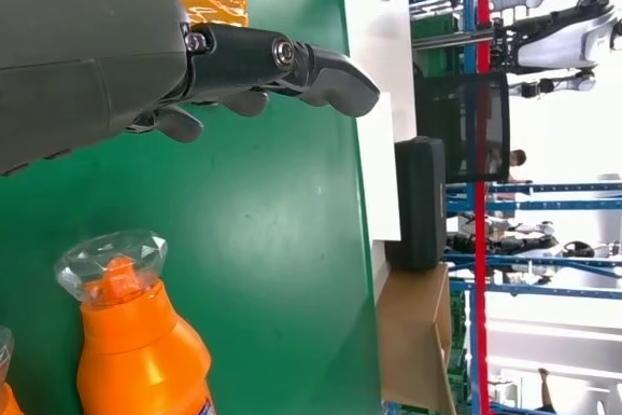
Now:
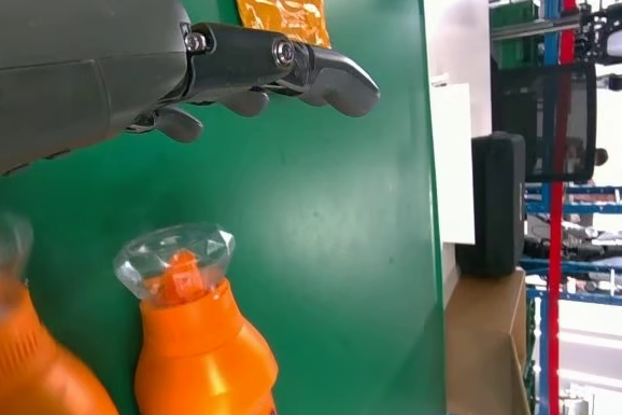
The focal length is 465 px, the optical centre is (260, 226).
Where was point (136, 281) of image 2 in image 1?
[76, 285]
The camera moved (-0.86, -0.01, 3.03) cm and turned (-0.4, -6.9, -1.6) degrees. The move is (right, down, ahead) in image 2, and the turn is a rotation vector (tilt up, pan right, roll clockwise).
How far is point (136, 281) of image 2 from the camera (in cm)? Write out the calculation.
In image 1: (76, 285)
Lens distortion: small
Without the rotation = (76, 285) rotated by (0.4, 6.9, 1.6) degrees = (137, 275)
Disparity in y = 275 - 281 = -6 px, too small to triangulate
Estimated depth ≈ 23.1 cm
